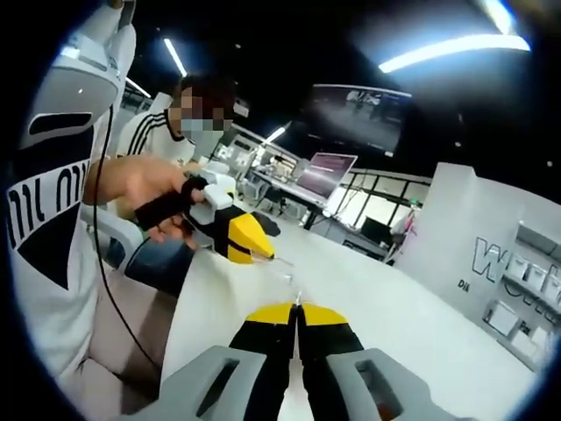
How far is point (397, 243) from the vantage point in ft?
7.854

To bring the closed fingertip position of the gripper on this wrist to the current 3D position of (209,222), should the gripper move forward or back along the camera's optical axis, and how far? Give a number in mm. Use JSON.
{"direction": "forward", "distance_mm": 47}

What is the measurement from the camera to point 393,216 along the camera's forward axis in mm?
3547

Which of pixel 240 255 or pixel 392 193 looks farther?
pixel 392 193

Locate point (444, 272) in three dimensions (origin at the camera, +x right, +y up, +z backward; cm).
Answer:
(209.6, -72.4, -181.6)

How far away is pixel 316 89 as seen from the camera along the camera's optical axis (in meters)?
0.870

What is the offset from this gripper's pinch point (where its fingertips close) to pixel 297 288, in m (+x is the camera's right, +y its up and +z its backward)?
(-0.003, -0.045, -0.127)

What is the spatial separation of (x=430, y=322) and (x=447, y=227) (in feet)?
8.154

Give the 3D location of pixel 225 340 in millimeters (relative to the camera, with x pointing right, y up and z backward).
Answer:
(-50, -93, -113)

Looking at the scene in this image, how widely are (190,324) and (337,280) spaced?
0.311m

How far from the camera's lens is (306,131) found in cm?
89.0

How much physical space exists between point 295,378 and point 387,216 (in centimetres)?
413.4

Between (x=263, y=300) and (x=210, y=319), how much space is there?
0.075 meters

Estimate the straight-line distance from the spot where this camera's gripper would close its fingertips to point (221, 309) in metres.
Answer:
0.081

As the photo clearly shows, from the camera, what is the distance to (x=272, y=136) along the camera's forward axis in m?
5.060

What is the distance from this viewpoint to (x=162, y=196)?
18.1cm

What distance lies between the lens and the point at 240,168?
503.8 cm

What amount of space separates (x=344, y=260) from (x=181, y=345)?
559mm

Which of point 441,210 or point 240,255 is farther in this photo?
point 441,210

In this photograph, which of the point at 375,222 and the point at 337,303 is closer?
the point at 337,303

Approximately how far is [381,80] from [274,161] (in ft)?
12.673

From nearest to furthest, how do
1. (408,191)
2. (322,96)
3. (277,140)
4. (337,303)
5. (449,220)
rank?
(337,303) < (322,96) < (449,220) < (408,191) < (277,140)

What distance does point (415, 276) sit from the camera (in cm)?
214.1

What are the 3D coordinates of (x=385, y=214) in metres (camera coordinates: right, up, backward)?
(2.073, 0.111, -3.746)

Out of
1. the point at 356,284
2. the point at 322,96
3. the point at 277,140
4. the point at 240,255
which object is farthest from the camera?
the point at 277,140

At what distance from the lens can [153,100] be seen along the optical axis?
3506 millimetres

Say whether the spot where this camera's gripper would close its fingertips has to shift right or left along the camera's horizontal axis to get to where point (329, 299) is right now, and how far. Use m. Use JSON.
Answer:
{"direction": "right", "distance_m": 0.046}
